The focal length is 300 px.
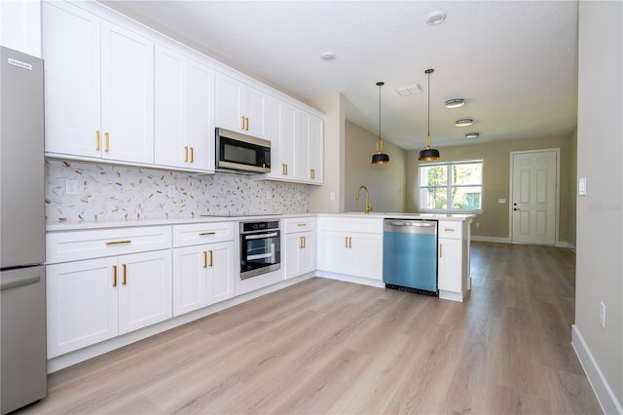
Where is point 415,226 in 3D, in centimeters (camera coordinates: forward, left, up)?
(335, -117, -21)

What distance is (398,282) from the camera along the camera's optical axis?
3459mm

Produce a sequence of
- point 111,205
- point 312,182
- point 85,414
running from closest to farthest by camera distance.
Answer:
point 85,414
point 111,205
point 312,182

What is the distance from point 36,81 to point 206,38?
5.97ft

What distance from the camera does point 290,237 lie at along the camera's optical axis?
3596 millimetres

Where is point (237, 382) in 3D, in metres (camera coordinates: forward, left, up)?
(1.68, 0.42, -1.00)

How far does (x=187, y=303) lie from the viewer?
2.45 meters

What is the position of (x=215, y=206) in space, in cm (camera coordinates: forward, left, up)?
(332, 108, 2)

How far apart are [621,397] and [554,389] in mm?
402

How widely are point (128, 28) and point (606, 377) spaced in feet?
12.1

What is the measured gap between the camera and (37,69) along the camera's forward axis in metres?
1.48

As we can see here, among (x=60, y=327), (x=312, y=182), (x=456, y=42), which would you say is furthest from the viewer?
(x=312, y=182)

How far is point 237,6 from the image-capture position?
243cm

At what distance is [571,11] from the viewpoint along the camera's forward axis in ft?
8.05

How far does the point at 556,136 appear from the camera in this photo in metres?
7.00

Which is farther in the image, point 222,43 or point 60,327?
point 222,43

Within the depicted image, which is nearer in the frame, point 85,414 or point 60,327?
point 85,414

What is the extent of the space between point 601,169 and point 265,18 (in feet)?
8.65

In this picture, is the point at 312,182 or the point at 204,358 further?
the point at 312,182

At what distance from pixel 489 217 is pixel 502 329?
21.0 ft

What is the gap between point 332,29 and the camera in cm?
275

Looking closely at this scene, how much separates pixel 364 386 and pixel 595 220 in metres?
1.62

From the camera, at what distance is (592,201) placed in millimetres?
1758
